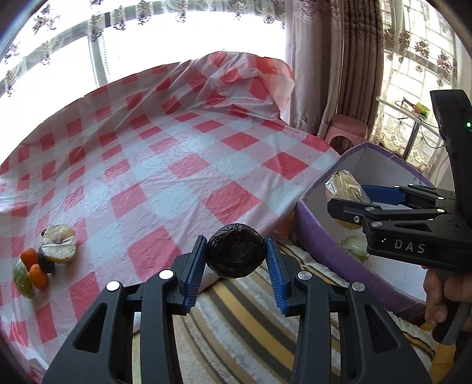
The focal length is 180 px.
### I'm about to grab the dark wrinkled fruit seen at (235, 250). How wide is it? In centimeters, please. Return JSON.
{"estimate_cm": 3.9}

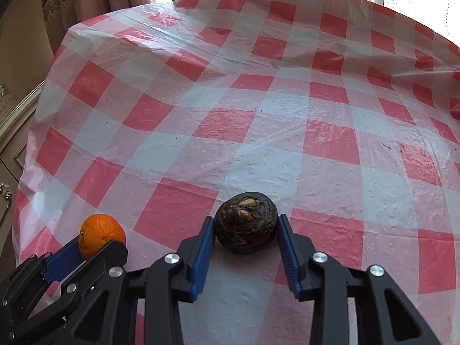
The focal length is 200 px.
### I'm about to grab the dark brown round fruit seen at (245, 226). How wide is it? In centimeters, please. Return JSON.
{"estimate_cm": 3.7}

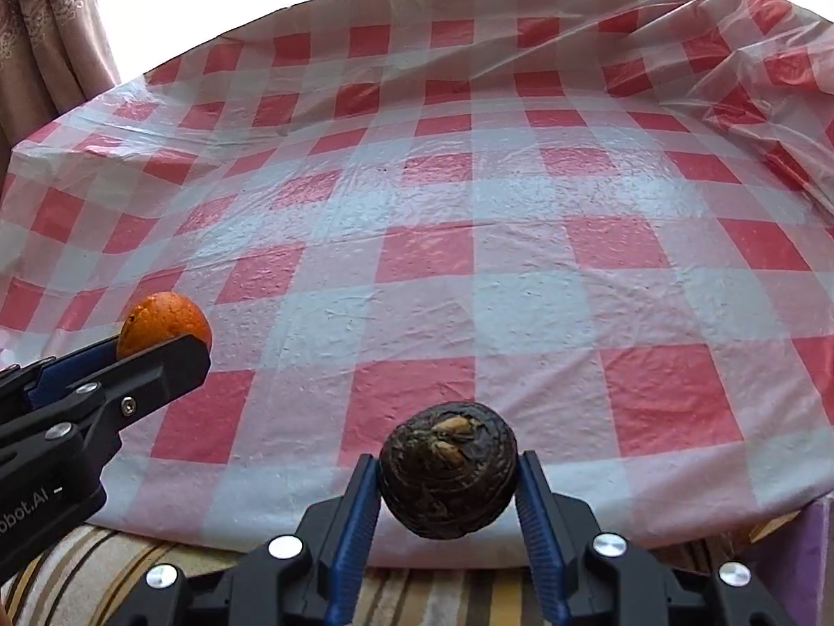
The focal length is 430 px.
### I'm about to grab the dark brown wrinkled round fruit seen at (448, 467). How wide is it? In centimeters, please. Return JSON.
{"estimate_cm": 3.7}

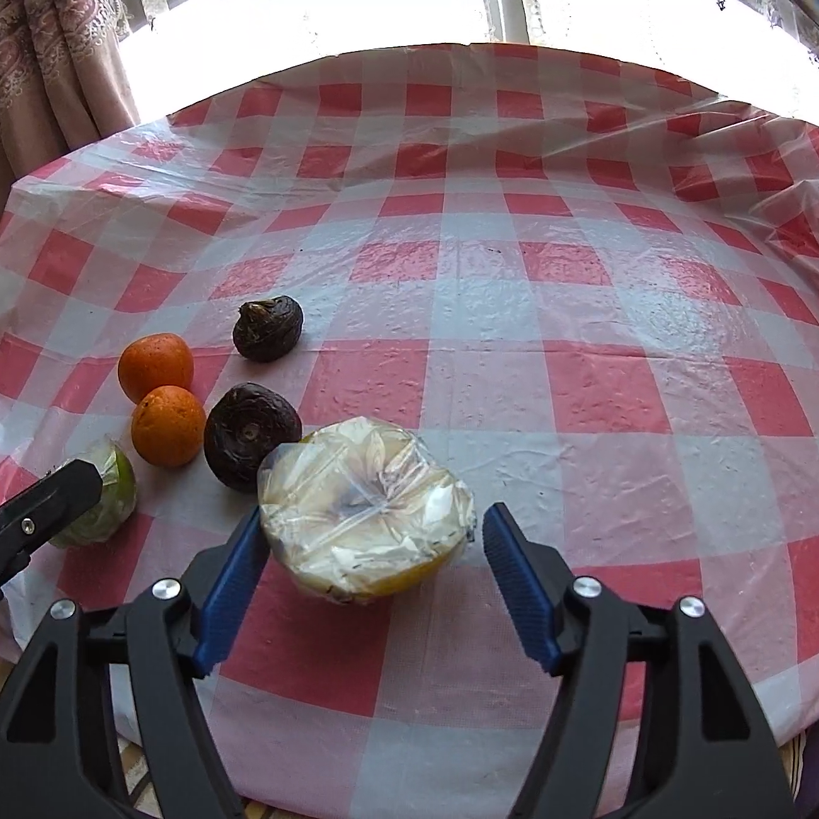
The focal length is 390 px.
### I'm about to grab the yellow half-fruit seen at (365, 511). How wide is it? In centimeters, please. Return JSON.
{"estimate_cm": 5.6}

